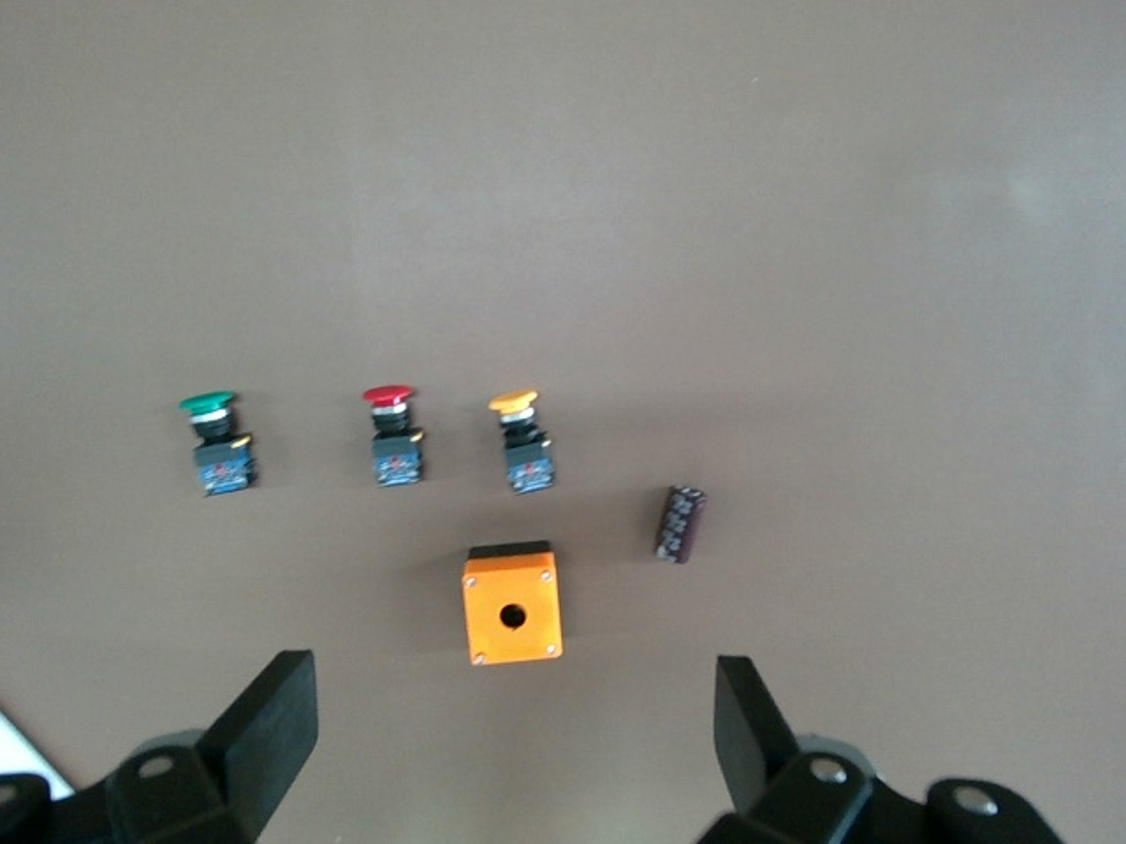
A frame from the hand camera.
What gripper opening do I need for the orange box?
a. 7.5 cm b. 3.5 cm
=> a
